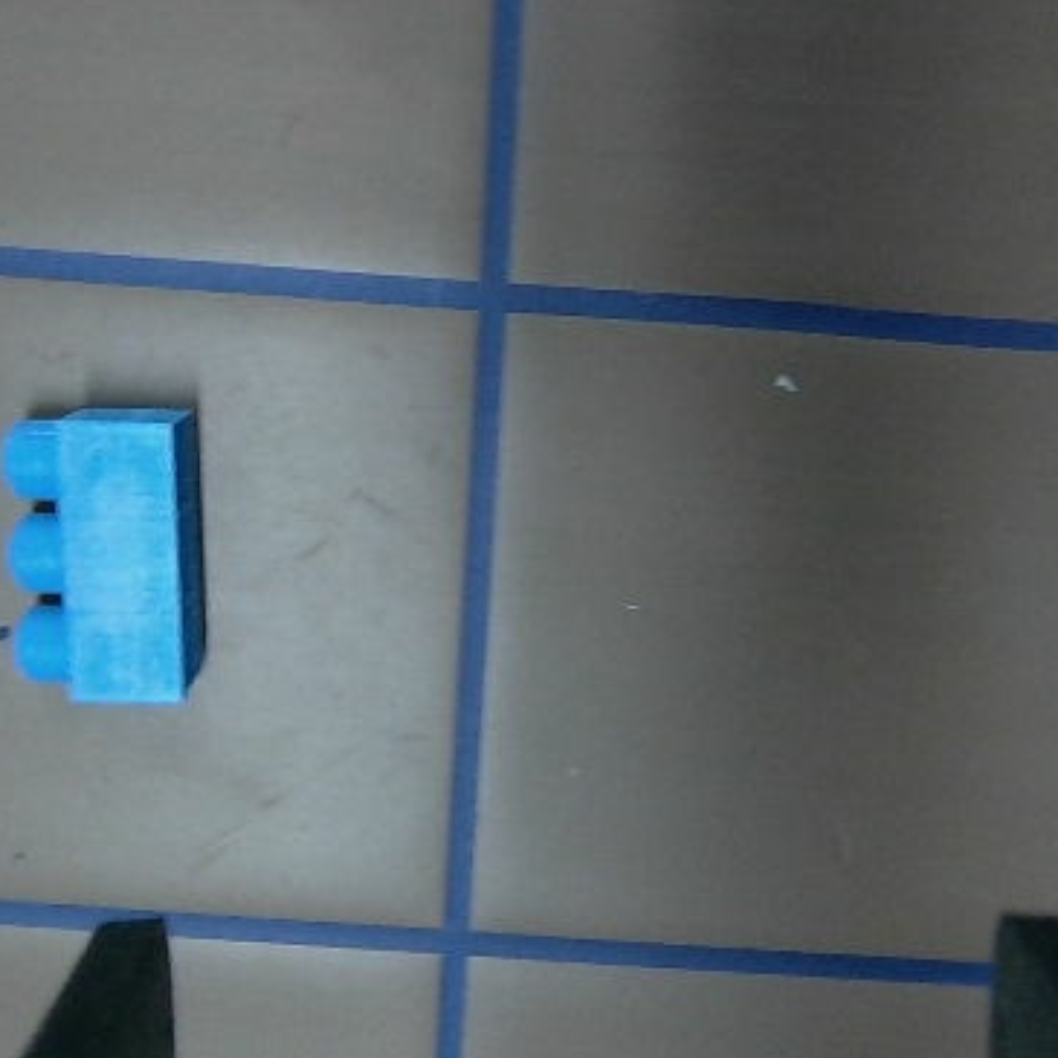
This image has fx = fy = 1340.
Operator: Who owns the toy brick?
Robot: I can't tell who owns it from a photo.
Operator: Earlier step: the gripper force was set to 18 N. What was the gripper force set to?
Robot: The gripper force was set to 18 N.
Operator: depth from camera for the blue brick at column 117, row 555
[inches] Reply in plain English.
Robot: 17.1 in.
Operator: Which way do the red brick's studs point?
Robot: Left, but the brick is blue.
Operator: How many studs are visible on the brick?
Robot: Three studs.
